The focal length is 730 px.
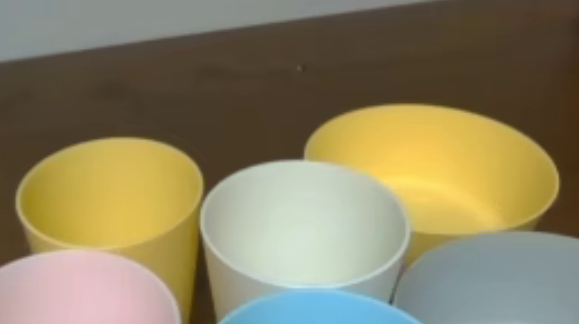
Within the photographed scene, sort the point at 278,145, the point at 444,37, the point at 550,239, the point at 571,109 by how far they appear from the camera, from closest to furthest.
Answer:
the point at 550,239 → the point at 278,145 → the point at 571,109 → the point at 444,37

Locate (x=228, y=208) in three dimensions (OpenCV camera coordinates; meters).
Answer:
(-0.025, 0.019, 0.295)

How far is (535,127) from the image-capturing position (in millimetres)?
515

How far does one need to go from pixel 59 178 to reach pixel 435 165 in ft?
0.736

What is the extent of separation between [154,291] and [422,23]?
1.557 ft

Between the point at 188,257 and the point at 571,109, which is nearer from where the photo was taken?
the point at 188,257

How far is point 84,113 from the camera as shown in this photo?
0.510m

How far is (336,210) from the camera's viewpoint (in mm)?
311

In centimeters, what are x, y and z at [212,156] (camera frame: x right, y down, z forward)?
(-5.0, -0.3, 47.0)

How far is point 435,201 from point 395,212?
154 mm

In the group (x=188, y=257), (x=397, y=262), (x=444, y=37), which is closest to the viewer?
(x=397, y=262)

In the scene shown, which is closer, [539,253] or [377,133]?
[539,253]

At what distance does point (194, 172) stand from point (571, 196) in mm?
246

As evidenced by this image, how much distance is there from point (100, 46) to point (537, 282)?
405 mm

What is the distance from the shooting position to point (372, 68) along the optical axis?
0.581 m

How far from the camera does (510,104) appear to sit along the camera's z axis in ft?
1.775

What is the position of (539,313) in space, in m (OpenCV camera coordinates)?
(0.107, 0.067, 0.343)

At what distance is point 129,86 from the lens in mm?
547

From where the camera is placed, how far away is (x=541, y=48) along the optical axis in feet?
2.031

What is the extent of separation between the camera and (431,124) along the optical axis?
16.99 inches

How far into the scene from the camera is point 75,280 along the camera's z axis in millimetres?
252

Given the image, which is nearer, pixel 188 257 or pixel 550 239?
pixel 188 257

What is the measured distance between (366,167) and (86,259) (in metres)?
0.221
